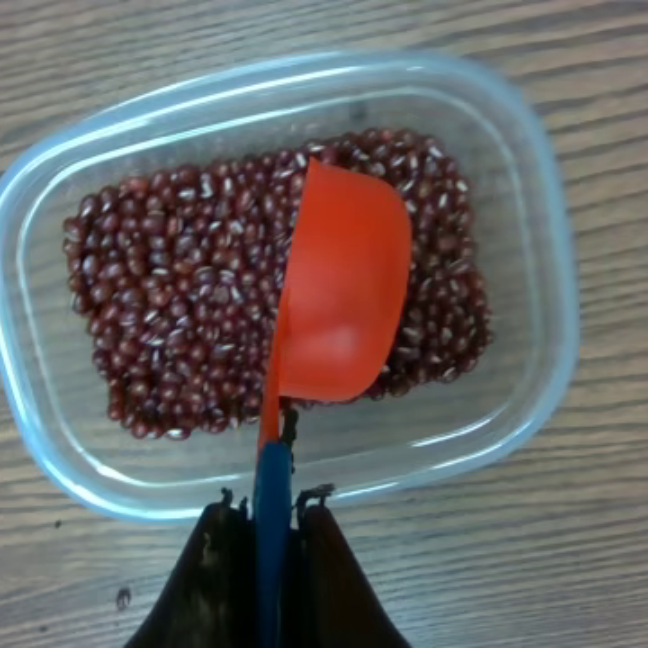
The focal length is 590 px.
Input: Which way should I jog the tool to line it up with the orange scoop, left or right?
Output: For the orange scoop, it's right.
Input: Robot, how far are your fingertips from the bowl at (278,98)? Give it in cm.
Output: About 11.1 cm straight-line.
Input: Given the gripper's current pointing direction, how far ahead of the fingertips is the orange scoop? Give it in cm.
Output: Approx. 5.2 cm.
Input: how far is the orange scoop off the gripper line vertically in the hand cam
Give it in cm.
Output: Offset is 3.1 cm up.
